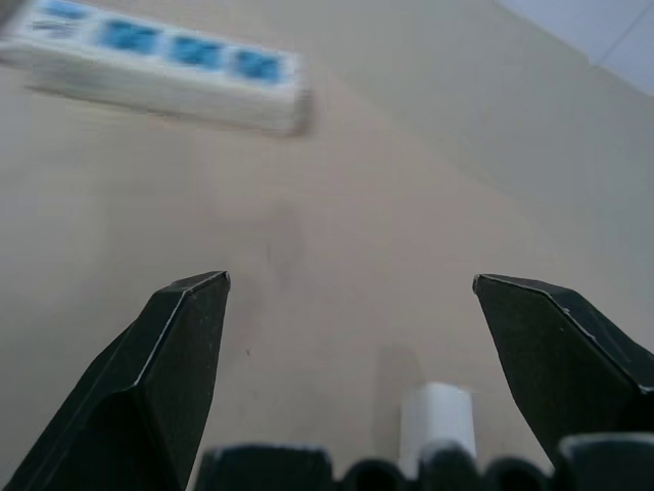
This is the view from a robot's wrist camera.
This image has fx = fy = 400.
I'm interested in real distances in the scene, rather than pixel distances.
Find the distance between the point at (137, 362) and the point at (185, 89). Roughly is fine. Spell it out.
Answer: Nineteen centimetres
Which is at a greater distance from the camera, the point at (128, 75) or the point at (162, 343)?
Answer: The point at (128, 75)
How far away does the point at (197, 278) sit from the point where this was shot? Roughly is fine. Spell it out.
Answer: Nine centimetres
how far away is the point at (91, 71) from the camera in this shot
Roughly is fine. Spell it out.
Answer: Twenty-one centimetres
Depth reading at the point at (185, 89)? Roughly is fine. Spell it out.
Answer: Twenty-two centimetres
